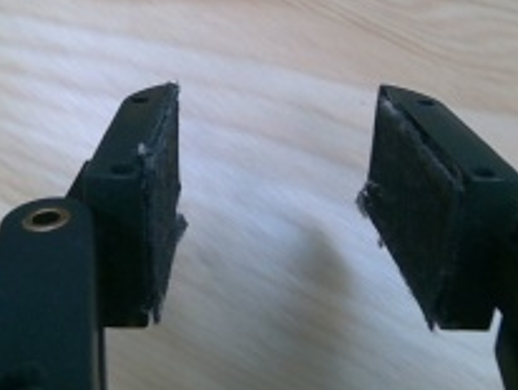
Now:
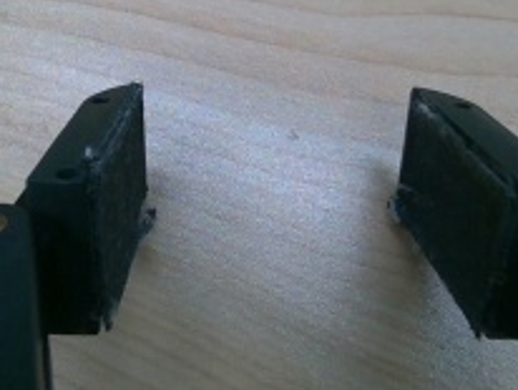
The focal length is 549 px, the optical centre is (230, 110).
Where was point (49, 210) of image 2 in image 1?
on the gripper
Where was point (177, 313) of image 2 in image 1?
out of view
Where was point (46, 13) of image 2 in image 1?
[199, 134]
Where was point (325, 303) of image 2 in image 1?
out of view
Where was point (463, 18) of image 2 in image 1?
out of view
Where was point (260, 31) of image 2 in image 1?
hidden
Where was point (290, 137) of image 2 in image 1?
hidden
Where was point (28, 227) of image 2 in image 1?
on the gripper
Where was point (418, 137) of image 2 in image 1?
on the gripper
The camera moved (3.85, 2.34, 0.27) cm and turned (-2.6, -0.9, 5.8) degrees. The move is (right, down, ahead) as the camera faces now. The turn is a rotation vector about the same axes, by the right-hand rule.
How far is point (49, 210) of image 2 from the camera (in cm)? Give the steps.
Match in image 1: it moves with the camera, so can't triangulate
Depth by eye ~ 6.2 cm
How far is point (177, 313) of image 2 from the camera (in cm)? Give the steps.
Match in image 1: out of view, so can't triangulate
Depth by eye ~ 9.6 cm
